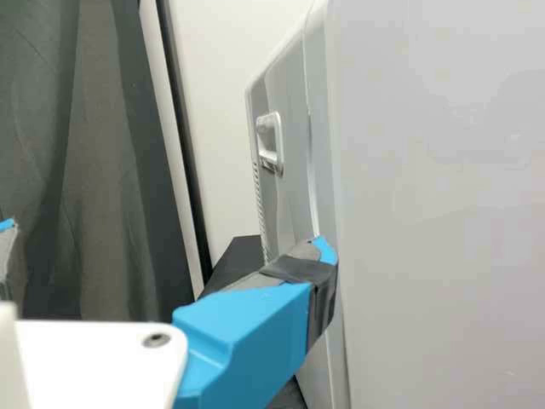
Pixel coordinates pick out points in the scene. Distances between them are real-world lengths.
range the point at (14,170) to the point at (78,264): 20.3 cm
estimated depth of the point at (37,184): 70.0 cm
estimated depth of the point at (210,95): 78.9 cm
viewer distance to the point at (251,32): 76.6 cm
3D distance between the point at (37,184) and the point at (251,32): 49.6 cm
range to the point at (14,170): 69.9 cm
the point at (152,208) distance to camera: 71.0 cm
